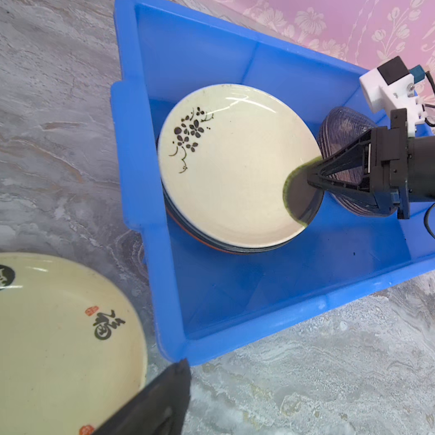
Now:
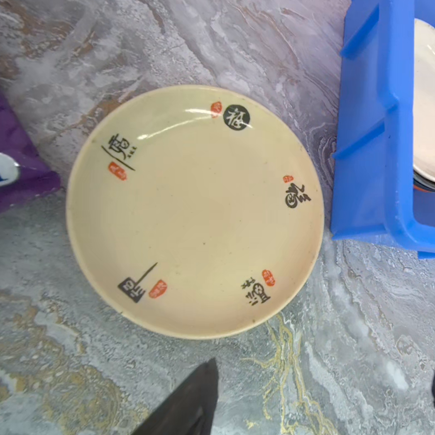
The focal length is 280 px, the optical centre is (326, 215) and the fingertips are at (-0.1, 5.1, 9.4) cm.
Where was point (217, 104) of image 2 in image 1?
out of view
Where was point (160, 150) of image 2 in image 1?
out of view
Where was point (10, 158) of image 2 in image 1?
out of view
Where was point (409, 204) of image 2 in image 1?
[178, 328]
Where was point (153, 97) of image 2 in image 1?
out of view
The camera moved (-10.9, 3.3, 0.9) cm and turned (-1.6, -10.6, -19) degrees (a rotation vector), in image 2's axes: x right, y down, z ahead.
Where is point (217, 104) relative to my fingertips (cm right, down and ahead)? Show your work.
In image 1: out of view, so can't triangulate
Depth by eye ≈ 19.4 cm
Right of the camera ≈ -7.5 cm
Down from the camera ≈ -7.2 cm
Offset = (right, down, depth) - fingertips = (-7.5, -7.2, 19.4) - (-0.1, 5.1, 9.4) = (-7.4, -12.3, 10.0) cm
Between the fingers? no
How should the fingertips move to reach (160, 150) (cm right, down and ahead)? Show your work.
In image 1: out of view, so can't triangulate
Depth by eye ≈ 18.0 cm
Right of the camera ≈ -10.7 cm
Down from the camera ≈ -3.9 cm
Offset = (right, down, depth) - fingertips = (-10.7, -3.9, 18.0) - (-0.1, 5.1, 9.4) = (-10.6, -9.0, 8.6) cm
Between the fingers? no
